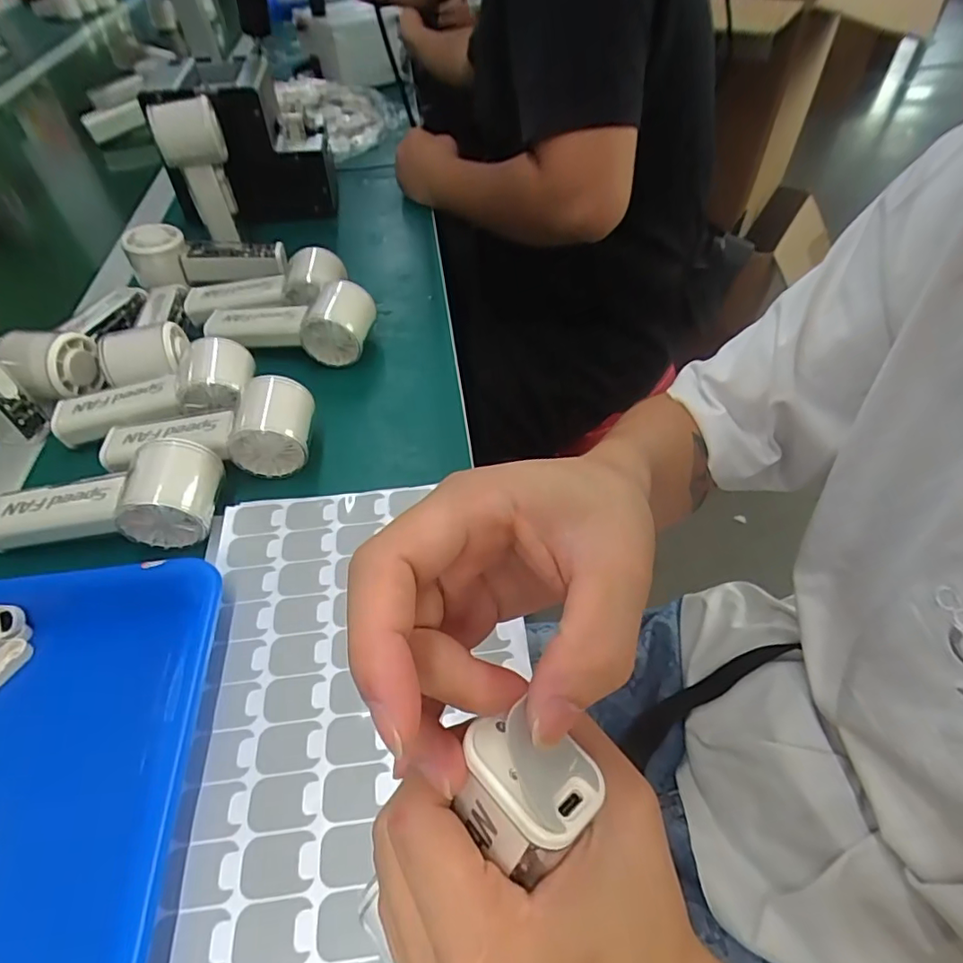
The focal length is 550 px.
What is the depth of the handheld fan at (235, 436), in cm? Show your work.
Opposite edges: (106, 435), (310, 443)
Actual size: about 15.4 cm
Apparent size = sqrt((310 - 106)^2 + (443 - 435)^2) = 204 px
Depth = focal length * actual size / apparent size = 550 * 15.4 / 204 = 41.5 cm
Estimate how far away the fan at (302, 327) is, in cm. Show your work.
Opposite edges: (207, 318), (362, 354)
Actual size: about 14.8 cm
Apparent size = sqrt((362 - 207)^2 + (354 - 318)^2) = 159 px
Depth = focal length * actual size / apparent size = 550 * 14.8 / 159 = 51.2 cm
